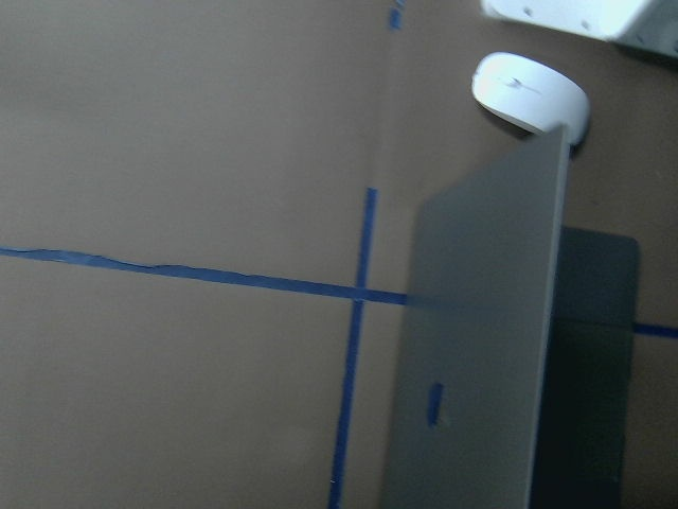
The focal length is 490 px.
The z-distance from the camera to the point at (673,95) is 0.481m.
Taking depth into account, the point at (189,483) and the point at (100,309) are 0.155m apart.
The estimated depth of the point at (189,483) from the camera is 0.390m.
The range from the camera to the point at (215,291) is 0.406m.
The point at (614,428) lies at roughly 0.430m from the camera.
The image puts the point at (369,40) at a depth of 0.445m.
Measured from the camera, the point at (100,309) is 0.392m away.
